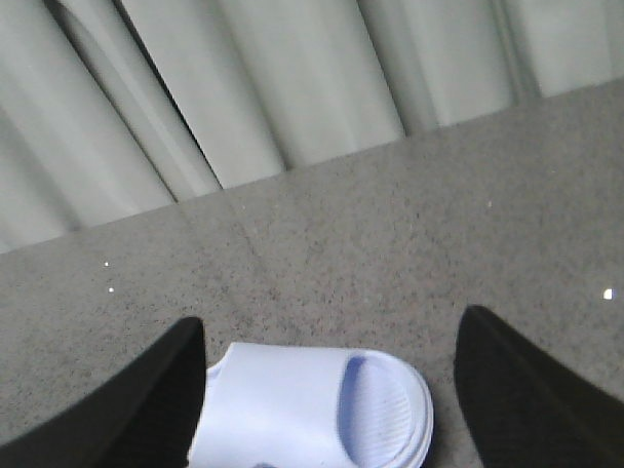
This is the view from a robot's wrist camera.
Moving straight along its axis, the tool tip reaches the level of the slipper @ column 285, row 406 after 13.0cm.
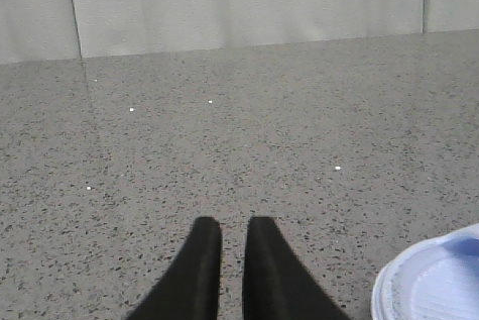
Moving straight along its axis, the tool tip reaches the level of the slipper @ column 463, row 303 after 5.6cm.
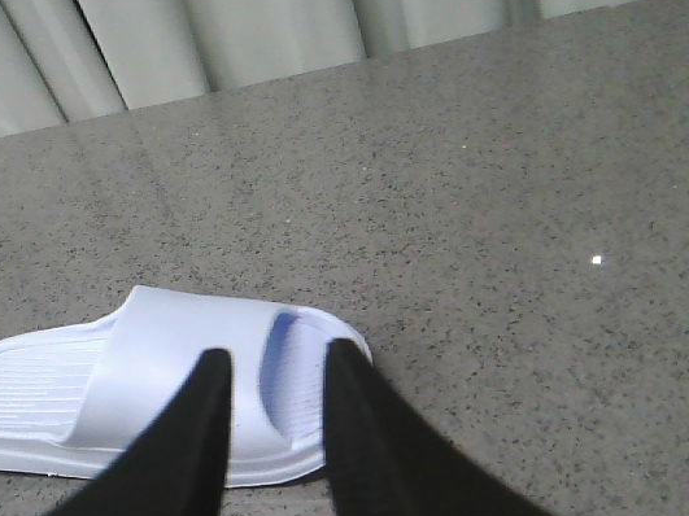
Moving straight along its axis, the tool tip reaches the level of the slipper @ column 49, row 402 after 18.3cm.
